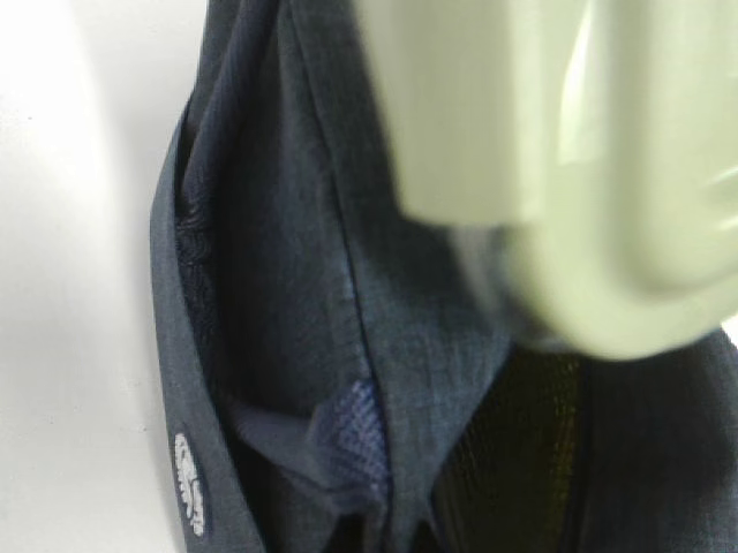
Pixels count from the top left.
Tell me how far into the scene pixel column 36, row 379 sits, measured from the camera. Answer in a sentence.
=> Seen from the camera, pixel column 36, row 379 lies at a depth of 29.6 cm.
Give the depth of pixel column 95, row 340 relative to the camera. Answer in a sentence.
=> Pixel column 95, row 340 sits 30.8 cm from the camera.
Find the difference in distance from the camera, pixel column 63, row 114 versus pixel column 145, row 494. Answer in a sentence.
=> Along the optical axis, pixel column 63, row 114 lies beyond pixel column 145, row 494 by 5.2 cm.
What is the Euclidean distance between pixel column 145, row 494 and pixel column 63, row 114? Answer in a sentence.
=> Between pixel column 145, row 494 and pixel column 63, row 114, the distance is 22.4 cm.
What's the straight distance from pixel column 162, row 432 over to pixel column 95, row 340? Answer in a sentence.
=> The real-world distance between pixel column 162, row 432 and pixel column 95, row 340 is approximately 6.2 cm.
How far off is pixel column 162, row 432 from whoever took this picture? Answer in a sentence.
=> In camera coordinates, pixel column 162, row 432 has a depth of 30.1 cm.
